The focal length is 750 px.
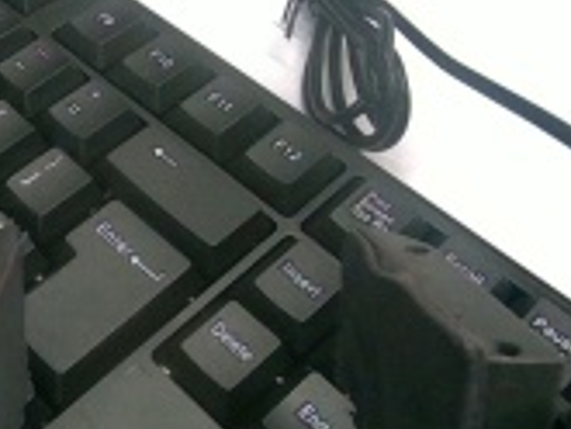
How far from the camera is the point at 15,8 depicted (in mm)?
183

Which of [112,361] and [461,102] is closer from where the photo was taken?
[112,361]

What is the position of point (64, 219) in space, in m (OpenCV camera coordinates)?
(-0.044, 0.001, 0.145)

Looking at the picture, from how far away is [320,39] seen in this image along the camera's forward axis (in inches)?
8.39

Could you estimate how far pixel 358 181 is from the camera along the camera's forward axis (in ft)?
0.52

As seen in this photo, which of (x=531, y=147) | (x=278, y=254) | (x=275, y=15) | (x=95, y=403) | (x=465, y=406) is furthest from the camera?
(x=275, y=15)

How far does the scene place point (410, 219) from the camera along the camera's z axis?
0.15m

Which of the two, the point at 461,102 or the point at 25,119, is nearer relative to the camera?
the point at 25,119

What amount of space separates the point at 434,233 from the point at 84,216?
0.224ft

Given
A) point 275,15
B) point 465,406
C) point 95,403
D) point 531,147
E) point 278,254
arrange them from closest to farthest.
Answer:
point 465,406 → point 95,403 → point 278,254 → point 531,147 → point 275,15

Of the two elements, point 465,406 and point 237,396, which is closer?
point 465,406

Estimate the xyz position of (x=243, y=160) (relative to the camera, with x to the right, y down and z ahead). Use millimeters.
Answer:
(-9, -11, 158)

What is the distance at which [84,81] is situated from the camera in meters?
0.17

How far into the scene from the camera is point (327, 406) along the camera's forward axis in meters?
0.13

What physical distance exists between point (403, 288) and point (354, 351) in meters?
0.02

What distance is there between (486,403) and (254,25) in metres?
0.16

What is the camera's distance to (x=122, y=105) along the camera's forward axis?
0.16 m

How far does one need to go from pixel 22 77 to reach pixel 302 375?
90 millimetres

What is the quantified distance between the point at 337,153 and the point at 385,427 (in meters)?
0.08

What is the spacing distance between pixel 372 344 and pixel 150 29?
0.11 m

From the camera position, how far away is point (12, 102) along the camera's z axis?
0.16m

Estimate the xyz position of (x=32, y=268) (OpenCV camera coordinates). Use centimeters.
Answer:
(-4.8, 1.0, 13.7)

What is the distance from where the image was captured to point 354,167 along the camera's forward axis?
0.537ft
